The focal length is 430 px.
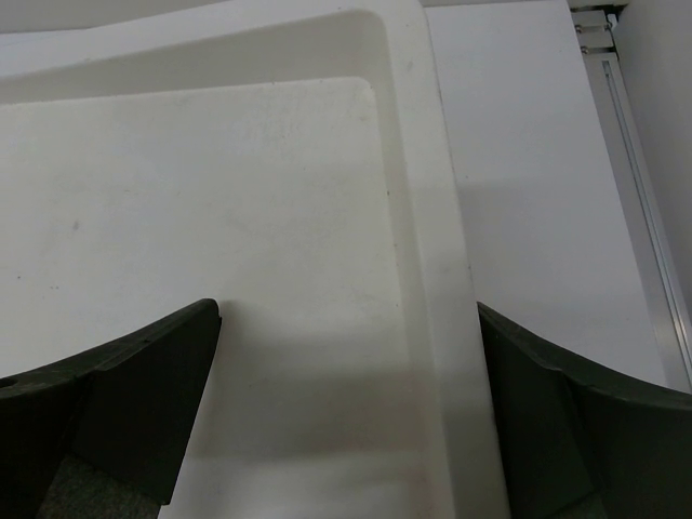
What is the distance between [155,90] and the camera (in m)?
0.17

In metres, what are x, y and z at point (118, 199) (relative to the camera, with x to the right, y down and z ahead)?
(-0.091, -0.022, 0.162)

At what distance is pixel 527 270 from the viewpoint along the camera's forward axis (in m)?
0.41

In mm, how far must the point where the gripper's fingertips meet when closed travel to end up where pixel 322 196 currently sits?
45

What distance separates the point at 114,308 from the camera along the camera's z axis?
0.15 m

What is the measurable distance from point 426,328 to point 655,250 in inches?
17.47

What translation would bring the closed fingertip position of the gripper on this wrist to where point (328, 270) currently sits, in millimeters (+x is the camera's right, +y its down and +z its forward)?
(-4, -14, 6)

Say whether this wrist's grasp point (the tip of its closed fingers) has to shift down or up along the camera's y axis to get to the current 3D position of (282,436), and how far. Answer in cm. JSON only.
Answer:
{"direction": "down", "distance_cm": 4.1}

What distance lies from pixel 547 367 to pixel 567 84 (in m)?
0.46

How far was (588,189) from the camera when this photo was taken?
0.43 meters

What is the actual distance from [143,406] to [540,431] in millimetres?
93

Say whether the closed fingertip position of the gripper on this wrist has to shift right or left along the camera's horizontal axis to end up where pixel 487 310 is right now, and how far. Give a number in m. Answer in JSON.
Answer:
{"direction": "right", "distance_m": 0.048}

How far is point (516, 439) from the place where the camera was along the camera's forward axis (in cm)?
11.0

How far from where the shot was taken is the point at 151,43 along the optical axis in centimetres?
15.2

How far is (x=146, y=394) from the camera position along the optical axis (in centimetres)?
10.0

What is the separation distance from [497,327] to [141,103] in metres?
0.16

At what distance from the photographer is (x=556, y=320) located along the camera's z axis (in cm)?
40.1

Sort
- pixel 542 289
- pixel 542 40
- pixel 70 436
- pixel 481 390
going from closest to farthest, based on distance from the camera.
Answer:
pixel 70 436
pixel 481 390
pixel 542 289
pixel 542 40

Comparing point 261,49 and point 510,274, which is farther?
point 510,274

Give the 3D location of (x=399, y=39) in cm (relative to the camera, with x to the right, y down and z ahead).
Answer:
(1.4, -7.1, 13.8)

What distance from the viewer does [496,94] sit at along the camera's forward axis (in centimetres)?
45.1

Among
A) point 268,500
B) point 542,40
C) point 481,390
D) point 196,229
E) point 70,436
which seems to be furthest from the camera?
point 542,40

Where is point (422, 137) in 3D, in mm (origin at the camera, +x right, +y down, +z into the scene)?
(20, -36, 129)

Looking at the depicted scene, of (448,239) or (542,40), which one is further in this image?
(542,40)

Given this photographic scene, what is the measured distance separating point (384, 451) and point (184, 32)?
162 millimetres

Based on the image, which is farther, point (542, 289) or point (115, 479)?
point (542, 289)

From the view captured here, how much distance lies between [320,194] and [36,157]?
0.11 metres
